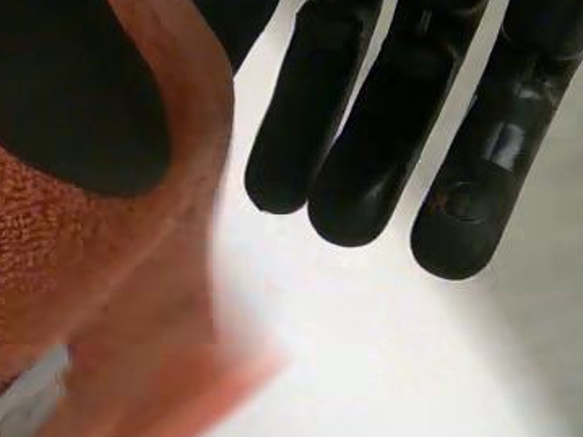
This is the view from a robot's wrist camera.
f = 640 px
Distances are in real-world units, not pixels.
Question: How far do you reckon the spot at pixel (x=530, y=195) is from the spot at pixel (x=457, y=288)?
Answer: approx. 12.5 cm

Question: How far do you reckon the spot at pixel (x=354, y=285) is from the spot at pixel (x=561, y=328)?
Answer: approx. 28.0 cm

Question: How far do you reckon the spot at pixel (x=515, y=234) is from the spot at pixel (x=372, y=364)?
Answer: approx. 25.9 cm

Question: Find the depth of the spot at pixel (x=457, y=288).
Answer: approx. 56.2 cm

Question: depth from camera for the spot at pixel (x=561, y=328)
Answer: approx. 62.9 cm

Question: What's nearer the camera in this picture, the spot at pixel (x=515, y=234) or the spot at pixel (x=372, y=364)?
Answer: the spot at pixel (x=372, y=364)

